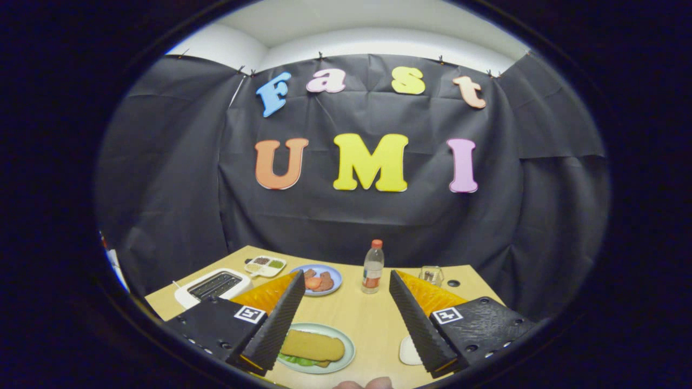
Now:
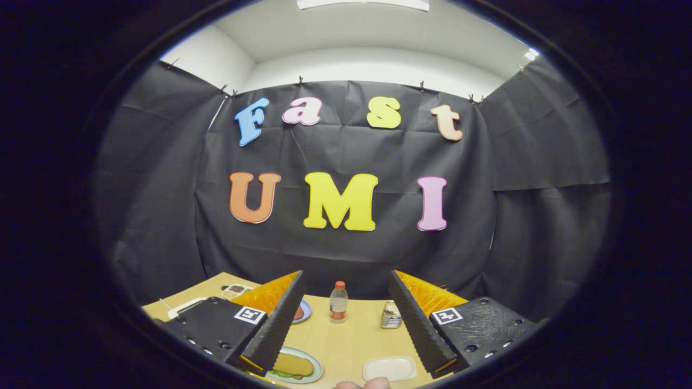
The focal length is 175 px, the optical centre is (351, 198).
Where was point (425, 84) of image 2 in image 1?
[443, 57]
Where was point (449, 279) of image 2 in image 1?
[480, 247]
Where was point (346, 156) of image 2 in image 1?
[375, 119]
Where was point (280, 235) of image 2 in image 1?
[309, 200]
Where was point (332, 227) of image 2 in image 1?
[363, 188]
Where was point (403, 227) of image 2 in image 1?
[435, 187]
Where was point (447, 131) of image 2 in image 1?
[471, 99]
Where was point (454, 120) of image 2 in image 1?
[476, 90]
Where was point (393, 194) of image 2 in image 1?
[424, 155]
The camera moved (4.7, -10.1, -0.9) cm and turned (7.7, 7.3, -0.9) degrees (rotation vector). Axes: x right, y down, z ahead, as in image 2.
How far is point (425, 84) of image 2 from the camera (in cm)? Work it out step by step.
Same point in image 1: (443, 57)
Lens distortion: too large to triangulate
Estimated depth ≈ 83.0 cm
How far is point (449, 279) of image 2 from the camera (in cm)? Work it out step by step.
Same point in image 1: (480, 247)
Lens distortion: too large to triangulate
Estimated depth ≈ 76.0 cm
